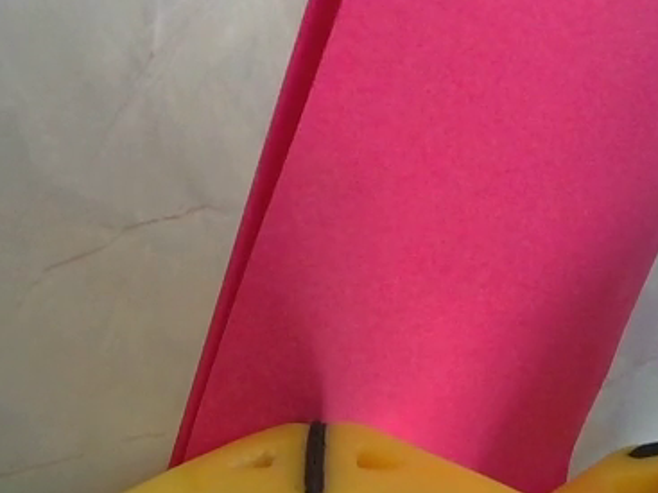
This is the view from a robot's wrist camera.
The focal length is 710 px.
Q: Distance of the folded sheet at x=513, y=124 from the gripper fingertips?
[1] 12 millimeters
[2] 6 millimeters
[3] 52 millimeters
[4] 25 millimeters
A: [3]
